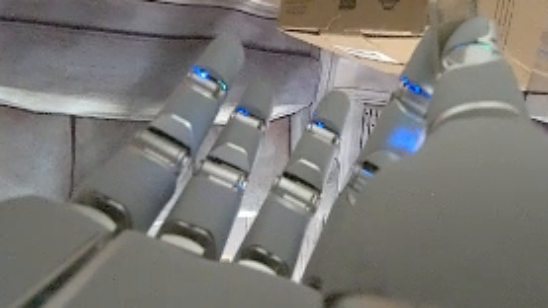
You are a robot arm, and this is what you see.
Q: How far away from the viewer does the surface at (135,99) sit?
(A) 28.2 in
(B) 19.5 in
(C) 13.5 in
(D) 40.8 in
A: A
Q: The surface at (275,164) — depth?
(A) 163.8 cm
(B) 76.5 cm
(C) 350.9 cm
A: B
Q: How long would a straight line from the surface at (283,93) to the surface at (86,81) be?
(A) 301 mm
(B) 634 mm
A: A
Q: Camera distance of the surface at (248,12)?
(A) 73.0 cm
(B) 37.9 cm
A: A
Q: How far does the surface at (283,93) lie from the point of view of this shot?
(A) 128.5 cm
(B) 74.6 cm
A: B
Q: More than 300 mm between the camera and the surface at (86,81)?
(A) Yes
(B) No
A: A
